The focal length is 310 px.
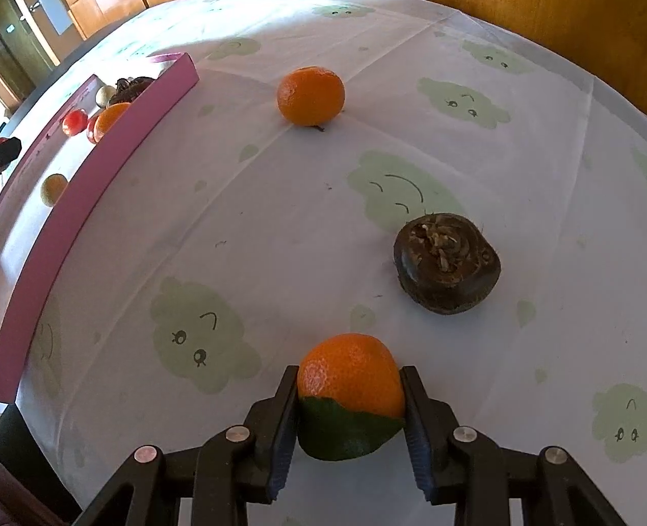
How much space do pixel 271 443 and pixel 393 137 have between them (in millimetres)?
166

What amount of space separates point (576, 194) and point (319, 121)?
0.537ft

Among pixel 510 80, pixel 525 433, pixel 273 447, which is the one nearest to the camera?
pixel 273 447

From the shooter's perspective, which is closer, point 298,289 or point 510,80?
point 298,289

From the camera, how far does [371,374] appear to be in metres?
0.094

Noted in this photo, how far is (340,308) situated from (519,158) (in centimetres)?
14.3

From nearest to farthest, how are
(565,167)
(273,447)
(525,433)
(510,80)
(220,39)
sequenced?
(273,447) → (525,433) → (565,167) → (510,80) → (220,39)

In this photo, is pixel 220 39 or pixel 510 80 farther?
pixel 220 39

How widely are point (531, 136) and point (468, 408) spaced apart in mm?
176

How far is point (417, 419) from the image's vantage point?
0.264 ft

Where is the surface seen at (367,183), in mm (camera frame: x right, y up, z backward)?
(23, 41, -159)

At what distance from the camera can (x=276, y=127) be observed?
0.183m

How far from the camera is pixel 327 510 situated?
98 millimetres

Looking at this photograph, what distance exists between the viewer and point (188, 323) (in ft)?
0.453

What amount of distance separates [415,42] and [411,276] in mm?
227

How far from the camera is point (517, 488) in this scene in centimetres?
5.3

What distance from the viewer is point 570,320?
11.8 cm

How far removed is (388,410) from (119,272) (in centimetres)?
15.9

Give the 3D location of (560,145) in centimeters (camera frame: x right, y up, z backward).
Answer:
(16.0, 8.7, -16.0)

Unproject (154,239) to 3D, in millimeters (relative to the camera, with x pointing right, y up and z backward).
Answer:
(-96, 15, -159)

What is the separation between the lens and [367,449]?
91 millimetres

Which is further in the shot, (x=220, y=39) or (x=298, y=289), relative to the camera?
(x=220, y=39)

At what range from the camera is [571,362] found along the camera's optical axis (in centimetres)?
11.0
